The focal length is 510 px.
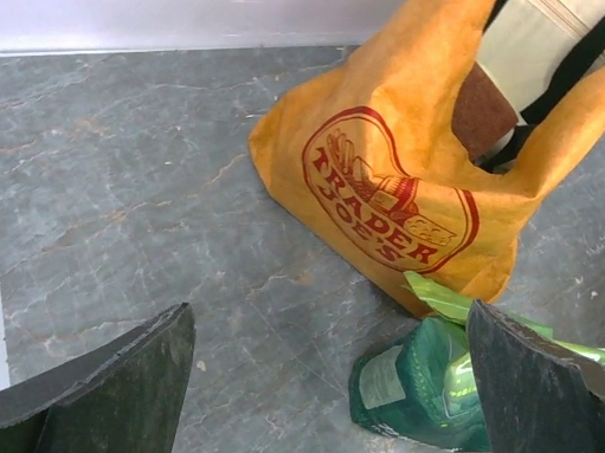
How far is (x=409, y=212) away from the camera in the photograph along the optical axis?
1.173ft

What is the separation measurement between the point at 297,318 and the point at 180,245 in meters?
0.131

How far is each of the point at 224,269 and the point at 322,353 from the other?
123mm

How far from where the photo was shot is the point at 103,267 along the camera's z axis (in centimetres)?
46.8

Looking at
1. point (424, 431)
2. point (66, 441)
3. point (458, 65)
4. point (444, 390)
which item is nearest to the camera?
point (66, 441)

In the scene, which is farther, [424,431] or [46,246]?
[46,246]

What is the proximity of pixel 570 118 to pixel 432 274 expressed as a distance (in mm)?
156

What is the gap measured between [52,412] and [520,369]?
0.087 m

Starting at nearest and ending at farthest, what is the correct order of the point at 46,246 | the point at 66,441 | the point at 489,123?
the point at 66,441
the point at 489,123
the point at 46,246

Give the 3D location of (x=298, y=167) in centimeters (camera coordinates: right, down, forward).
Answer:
(-0.2, -4.9, 43.6)

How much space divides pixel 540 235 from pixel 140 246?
17.46 inches

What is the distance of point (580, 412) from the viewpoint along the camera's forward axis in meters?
0.078

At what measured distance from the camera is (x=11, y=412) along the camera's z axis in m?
0.075

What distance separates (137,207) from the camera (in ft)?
1.616

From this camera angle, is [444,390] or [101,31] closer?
[444,390]

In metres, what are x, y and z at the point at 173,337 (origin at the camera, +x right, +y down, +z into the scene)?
(-0.032, 0.028, 0.129)

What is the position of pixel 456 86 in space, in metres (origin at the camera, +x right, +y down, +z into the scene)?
(0.116, -0.104, 0.380)

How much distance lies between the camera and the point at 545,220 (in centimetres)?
59.7

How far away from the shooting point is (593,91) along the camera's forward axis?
0.337m

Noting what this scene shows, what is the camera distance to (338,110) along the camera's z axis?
0.387 m

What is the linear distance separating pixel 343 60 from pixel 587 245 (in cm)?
36.9

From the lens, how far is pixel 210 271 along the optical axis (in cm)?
48.7

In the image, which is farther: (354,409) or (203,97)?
(203,97)
